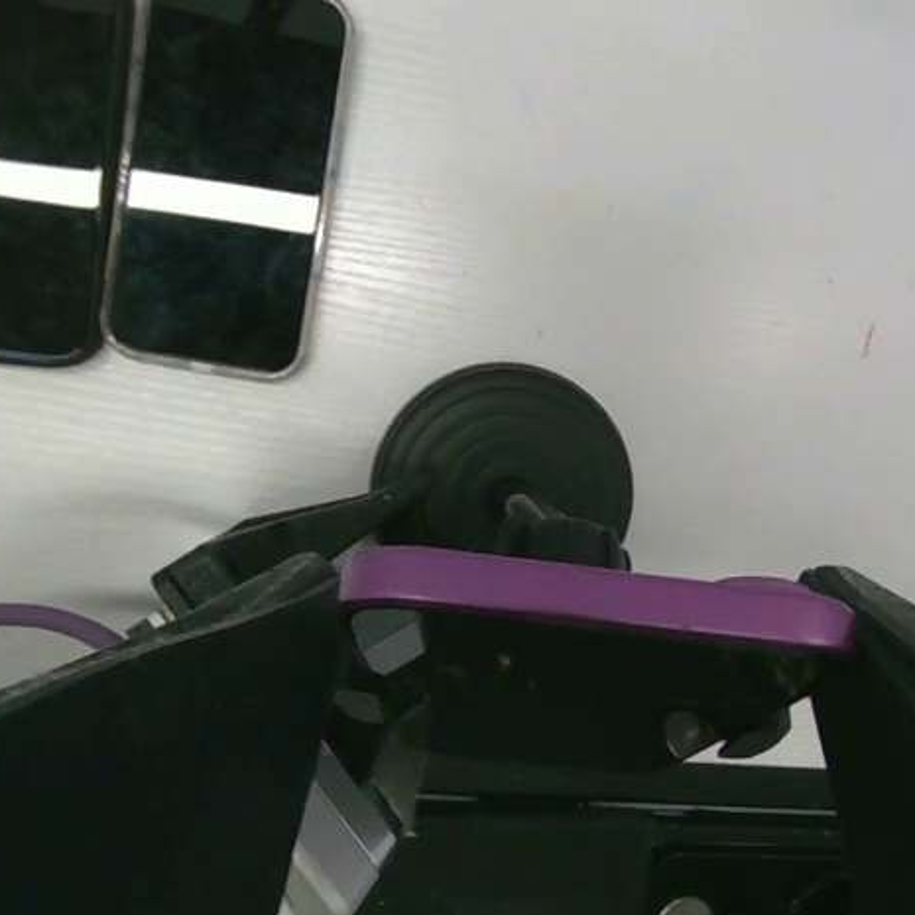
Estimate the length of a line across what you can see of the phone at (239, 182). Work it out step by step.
True span ≈ 7.3 cm
Endpoints: (127, 170), (326, 192)
Span in pixels = √((326 - 127)² + (192 - 170)²) = 200 px
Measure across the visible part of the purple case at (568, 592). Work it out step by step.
True span ≈ 6.6 cm
Endpoints: (344, 571), (853, 620)
Span in pixels = √((853 - 344)² + (620 - 571)²) = 511 px
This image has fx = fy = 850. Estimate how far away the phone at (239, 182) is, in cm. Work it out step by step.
Distance = focal length · true span / span in pixels = 850 · 7.3 / 200 = 31.0 cm
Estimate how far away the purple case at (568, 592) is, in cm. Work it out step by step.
Distance = focal length · true span / span in pixels = 850 · 6.6 / 511 = 11.0 cm
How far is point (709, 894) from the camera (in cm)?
41.4
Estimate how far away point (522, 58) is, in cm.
35.3
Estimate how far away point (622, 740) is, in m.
0.123
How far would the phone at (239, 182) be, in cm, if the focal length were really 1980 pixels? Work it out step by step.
Distance = focal length · true span / span in pixels = 1980 · 7.3 / 200 = 72.3 cm
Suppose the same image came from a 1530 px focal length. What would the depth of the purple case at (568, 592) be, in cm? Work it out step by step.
Distance = focal length · true span / span in pixels = 1530 · 6.6 / 511 = 19.8 cm
